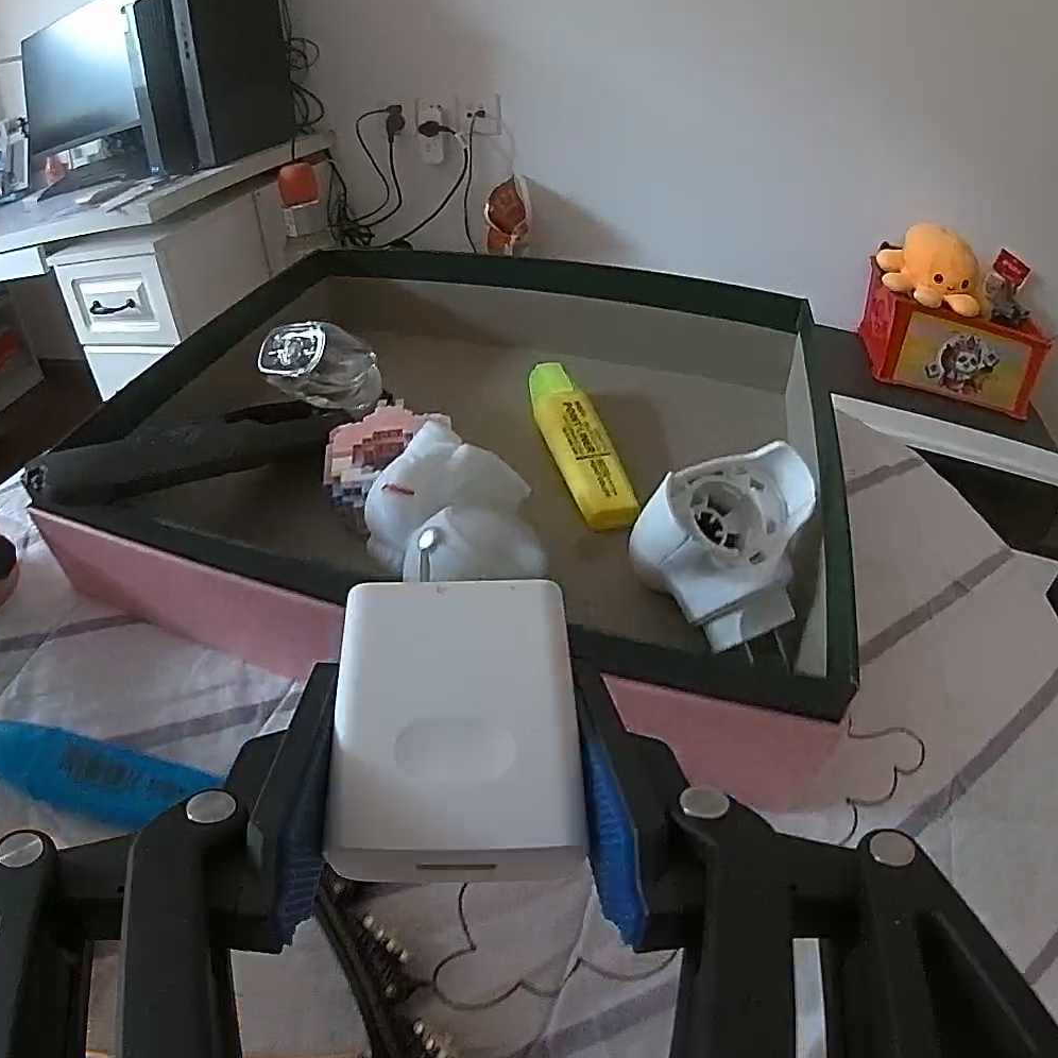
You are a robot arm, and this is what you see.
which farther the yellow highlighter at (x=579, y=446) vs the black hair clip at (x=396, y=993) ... yellow highlighter
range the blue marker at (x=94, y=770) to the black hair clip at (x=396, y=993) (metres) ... 0.11
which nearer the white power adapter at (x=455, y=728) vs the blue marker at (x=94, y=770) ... white power adapter
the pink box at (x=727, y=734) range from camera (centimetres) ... 14
